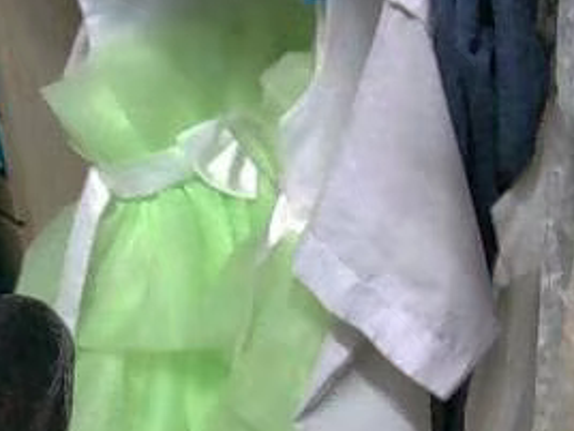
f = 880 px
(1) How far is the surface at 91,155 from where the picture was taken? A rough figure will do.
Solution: About 71 centimeters.
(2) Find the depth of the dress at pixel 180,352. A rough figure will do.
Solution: 70 centimeters from the camera.
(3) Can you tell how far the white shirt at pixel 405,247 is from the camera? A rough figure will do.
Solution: The white shirt at pixel 405,247 sits about 44 centimeters away.
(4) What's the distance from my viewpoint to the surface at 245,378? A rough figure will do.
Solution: It's 58 centimeters away.
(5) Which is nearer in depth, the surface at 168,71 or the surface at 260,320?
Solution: The closer one is the surface at 260,320.
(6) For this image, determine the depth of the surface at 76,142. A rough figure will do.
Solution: About 71 centimeters from the camera.
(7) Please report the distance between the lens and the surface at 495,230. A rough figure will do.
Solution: It's about 47 centimeters away.
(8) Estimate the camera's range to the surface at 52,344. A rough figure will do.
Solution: About 9 centimeters from the camera.
